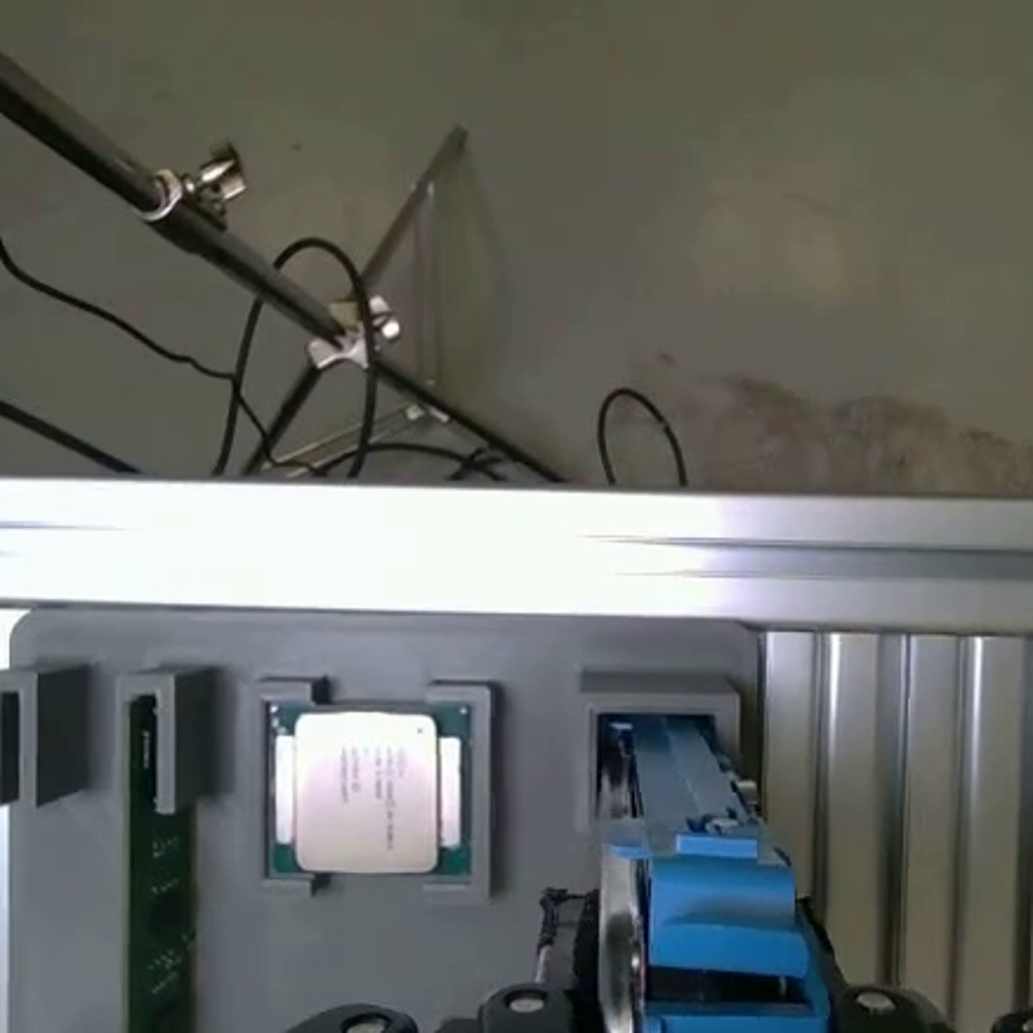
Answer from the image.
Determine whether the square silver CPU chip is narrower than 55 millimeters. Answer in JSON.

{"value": true}

